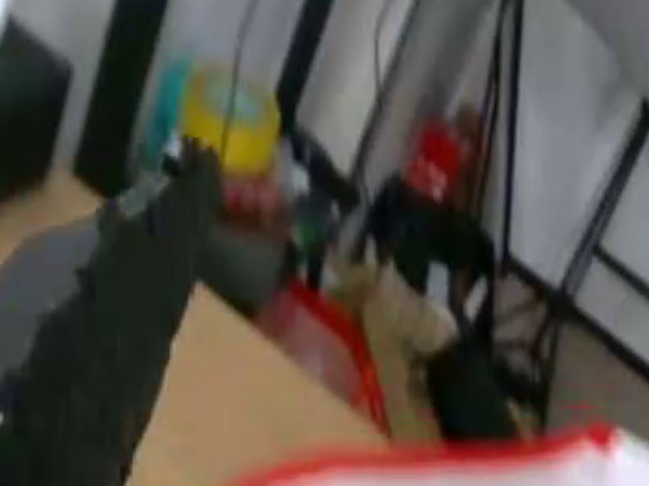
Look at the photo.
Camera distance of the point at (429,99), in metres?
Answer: 2.316
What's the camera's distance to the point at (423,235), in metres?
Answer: 2.253
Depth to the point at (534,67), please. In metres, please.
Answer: 2.573
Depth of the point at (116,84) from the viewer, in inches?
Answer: 34.6
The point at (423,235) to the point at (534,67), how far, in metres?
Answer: 0.710
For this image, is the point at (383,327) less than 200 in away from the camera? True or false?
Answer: True.
